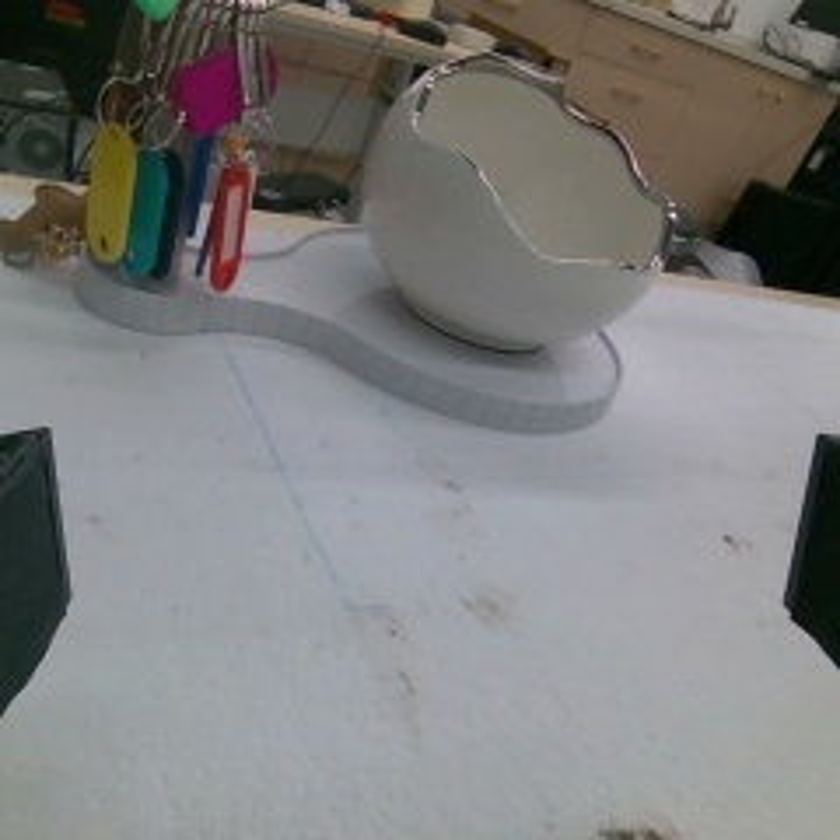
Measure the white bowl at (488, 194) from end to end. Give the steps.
Physical size: about 12.4 cm
Opposite edges: (396, 104), (611, 319)
Apparent size = sqrt((611 - 396)^2 + (319 - 104)^2) = 304 px
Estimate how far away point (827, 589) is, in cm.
8.6
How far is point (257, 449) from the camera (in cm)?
25.2
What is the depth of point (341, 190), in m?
2.482
